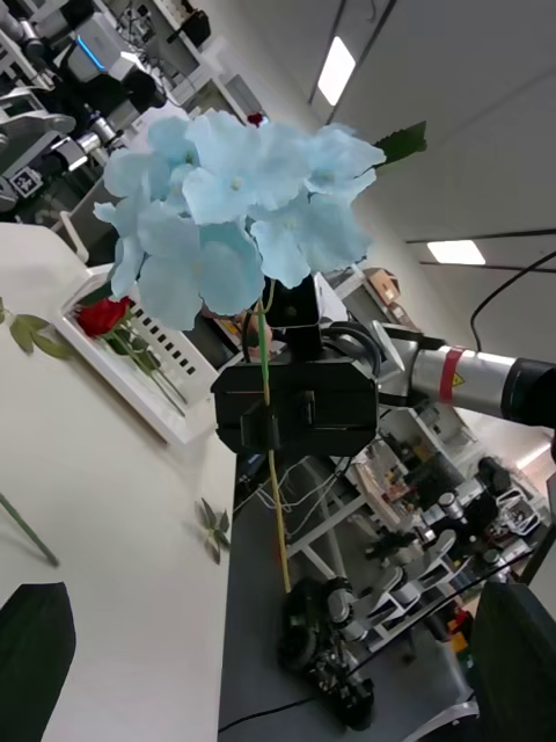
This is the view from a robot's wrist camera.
Is the breadth of the red flower at (101, 318) smaller than 0.1 metres? Answer yes or no. -> Yes.
Estimate how far from the lens the red flower at (101, 318) is. -> It's roughly 0.855 metres from the lens.
